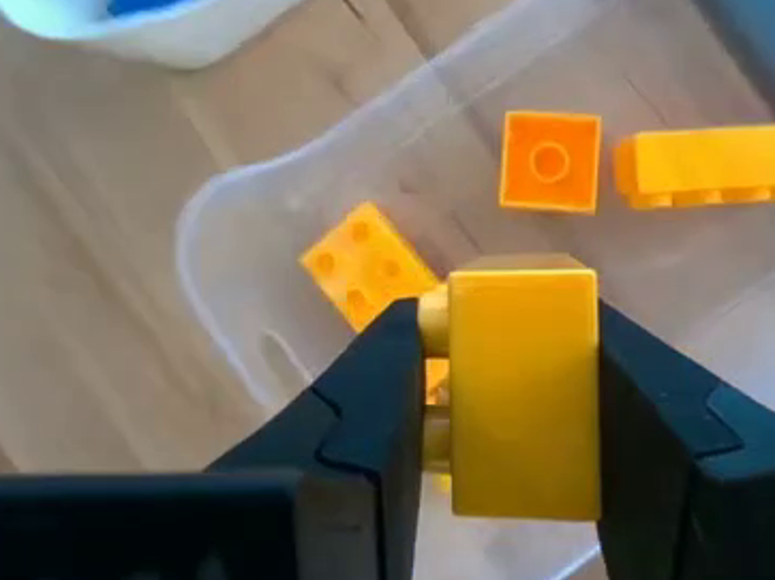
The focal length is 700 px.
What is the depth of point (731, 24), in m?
0.254
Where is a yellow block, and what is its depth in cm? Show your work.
Pixel: (523, 302)
Edges: (522, 260), (527, 517)
Span in pixels = √((527 - 522)² + (517 - 260)²) = 257 px
Real span ≈ 3.2 cm
Distance = focal length × real span / span in pixels = 700 × 3.2 / 257 = 8.7 cm
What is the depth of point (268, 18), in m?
0.263
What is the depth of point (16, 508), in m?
0.035
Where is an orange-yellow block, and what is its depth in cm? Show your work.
Pixel: (551, 146)
Edges: (547, 210), (554, 114)
Span in pixels = √((554 - 547)² + (210 - 114)²) = 96 px
Real span ≈ 3.2 cm
Distance = focal length × real span / span in pixels = 700 × 3.2 / 96 = 23.3 cm
